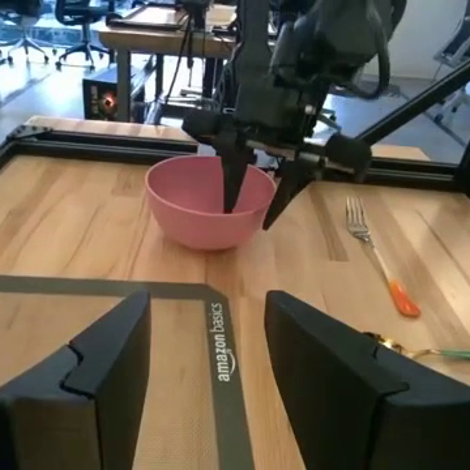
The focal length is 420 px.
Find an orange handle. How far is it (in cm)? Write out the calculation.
Pixel: (406, 307)
Endpoints: (389, 284), (414, 316)
Apparent size = √((414 − 389)² + (316 − 284)²) = 41 px
Actual size ≈ 4.3 cm
Distance = focal length × actual size / apparent size = 420 × 4.3 / 41 = 44.0 cm
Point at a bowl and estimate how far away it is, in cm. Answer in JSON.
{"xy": [226, 229], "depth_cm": 45.0}
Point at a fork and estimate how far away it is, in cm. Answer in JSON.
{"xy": [357, 221], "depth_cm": 57.5}
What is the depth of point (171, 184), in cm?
54.1
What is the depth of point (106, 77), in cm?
251.1
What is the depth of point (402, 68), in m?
3.79
